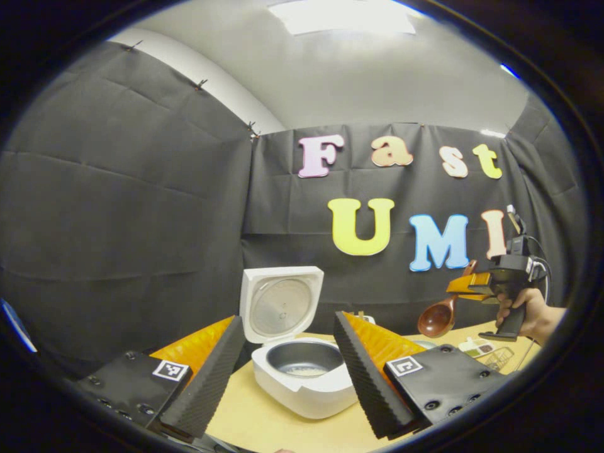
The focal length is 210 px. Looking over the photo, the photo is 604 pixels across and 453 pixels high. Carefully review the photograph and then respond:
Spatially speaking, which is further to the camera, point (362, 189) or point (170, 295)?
point (362, 189)

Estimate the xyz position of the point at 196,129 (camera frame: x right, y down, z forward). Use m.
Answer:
(-0.579, -0.632, 0.897)

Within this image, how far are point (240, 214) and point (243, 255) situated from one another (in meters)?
0.31

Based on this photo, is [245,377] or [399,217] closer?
[245,377]

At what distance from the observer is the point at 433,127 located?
108.8 cm

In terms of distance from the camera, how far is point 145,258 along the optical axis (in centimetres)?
62.1

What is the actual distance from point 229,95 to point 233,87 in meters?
0.28

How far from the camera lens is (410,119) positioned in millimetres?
2447

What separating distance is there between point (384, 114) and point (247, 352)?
374.1cm

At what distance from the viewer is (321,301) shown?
103.8cm

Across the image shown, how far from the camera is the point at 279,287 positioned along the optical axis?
54.4cm

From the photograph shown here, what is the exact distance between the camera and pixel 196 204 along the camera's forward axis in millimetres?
941

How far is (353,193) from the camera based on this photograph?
3.774 ft

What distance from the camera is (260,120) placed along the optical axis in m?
2.69

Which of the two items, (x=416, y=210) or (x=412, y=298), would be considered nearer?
(x=412, y=298)

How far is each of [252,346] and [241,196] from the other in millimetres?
1181

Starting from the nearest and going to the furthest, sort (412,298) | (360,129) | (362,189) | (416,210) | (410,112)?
1. (412,298)
2. (416,210)
3. (362,189)
4. (360,129)
5. (410,112)

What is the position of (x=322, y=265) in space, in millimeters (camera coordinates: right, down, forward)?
(116, 243, 1092)

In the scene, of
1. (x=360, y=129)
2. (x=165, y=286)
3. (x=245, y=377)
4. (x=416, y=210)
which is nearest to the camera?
(x=245, y=377)

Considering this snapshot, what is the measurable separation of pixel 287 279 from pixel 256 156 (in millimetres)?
1259

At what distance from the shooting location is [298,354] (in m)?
0.57

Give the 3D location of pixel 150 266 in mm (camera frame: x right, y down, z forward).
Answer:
(-623, 189, 646)

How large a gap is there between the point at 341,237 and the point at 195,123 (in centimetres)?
111.5
